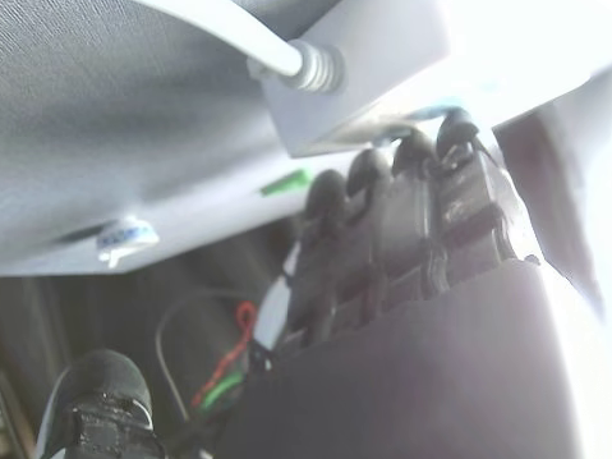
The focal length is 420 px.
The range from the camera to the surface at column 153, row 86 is 12.4 centimeters.
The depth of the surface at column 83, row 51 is 9.8 centimeters.
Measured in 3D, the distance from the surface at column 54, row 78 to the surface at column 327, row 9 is 6.9 centimeters.
